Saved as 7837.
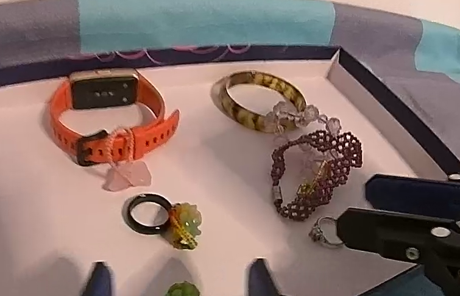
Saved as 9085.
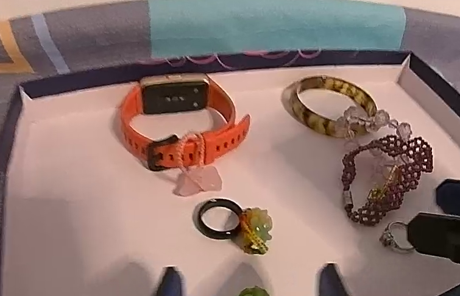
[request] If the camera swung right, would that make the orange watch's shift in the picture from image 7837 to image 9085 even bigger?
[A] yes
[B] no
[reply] [B]
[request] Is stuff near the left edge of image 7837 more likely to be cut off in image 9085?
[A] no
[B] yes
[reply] [A]
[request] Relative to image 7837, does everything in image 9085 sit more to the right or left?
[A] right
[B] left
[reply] [A]
